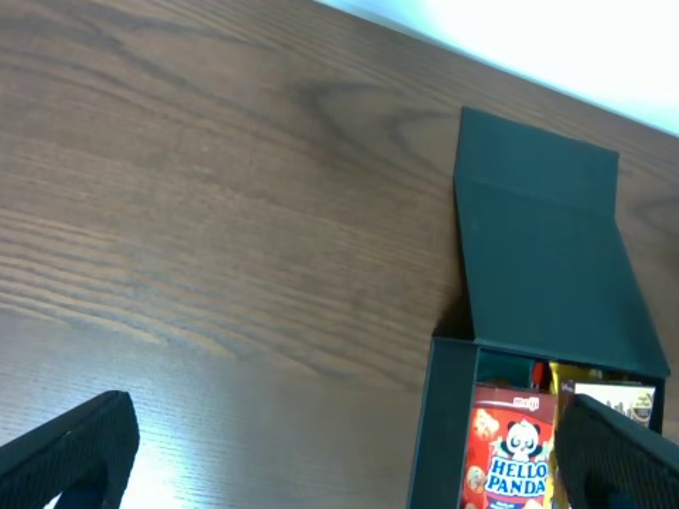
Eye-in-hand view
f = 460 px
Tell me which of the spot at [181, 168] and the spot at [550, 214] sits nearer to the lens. the spot at [181, 168]
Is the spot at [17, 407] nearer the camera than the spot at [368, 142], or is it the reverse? the spot at [17, 407]
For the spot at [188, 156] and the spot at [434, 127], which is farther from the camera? the spot at [434, 127]
